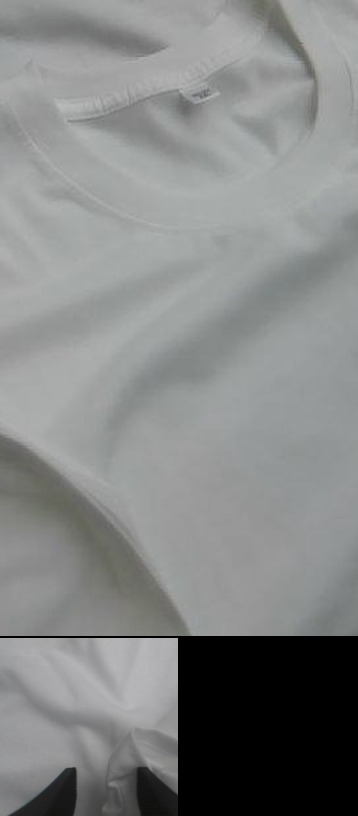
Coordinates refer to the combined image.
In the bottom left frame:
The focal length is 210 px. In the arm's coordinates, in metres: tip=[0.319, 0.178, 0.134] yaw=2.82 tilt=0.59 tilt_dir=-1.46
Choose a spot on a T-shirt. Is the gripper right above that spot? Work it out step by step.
T-shirt: pixel (32, 700)
Spot straight below the gripper: (110, 780)
Gap right in the image ≈ -0.084 m
Gap up in the image ≈ 0.068 m
Image right, in the arm's axes = (cos(yaw), sin(yaw)) = (cos(2.82), sin(2.82)) = (-0.949, 0.316)
Image up, in the arm's axes = (-sin(yaw), cos(yaw)) = (-0.316, -0.949)
Move = gap right * image right + gap up * image up = -0.084 * (-0.949, 0.316) + 0.068 * (-0.316, -0.949) = (0.058, -0.091) m
Goal = tip + move = (0.319, 0.178) + (0.058, -0.091) = (0.377, 0.087) m
Distance to move = sqrt(0.058^2 + (-0.091)^2) = 0.108 m
Lined up (within 0.02 m)? 0.108 >= 0.02, so no
